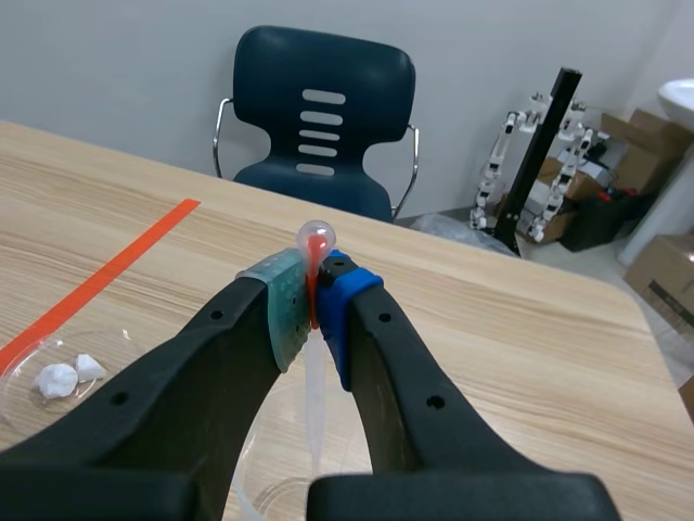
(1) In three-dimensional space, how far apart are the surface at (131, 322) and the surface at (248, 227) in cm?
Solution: ~17.5 centimetres.
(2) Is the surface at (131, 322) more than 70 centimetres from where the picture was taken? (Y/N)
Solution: N.
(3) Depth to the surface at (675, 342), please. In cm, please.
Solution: ~178.7 centimetres.
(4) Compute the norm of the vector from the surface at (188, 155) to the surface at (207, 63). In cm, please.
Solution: ~27.6 centimetres.
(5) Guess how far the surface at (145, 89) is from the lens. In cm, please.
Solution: ~110.5 centimetres.
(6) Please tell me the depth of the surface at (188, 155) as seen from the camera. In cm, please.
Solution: ~125.7 centimetres.
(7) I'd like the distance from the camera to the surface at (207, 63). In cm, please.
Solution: ~111.4 centimetres.
